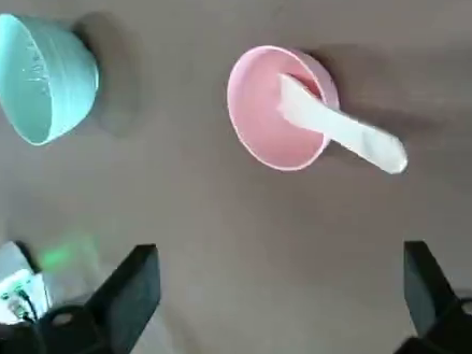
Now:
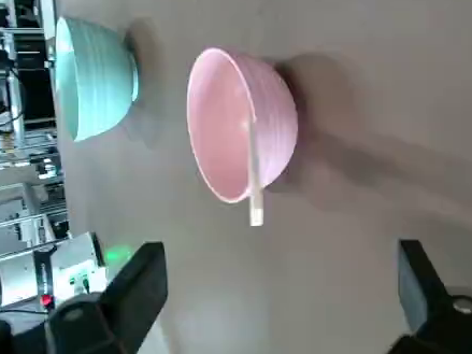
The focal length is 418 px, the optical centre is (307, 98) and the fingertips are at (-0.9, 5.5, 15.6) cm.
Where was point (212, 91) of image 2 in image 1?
[257, 82]
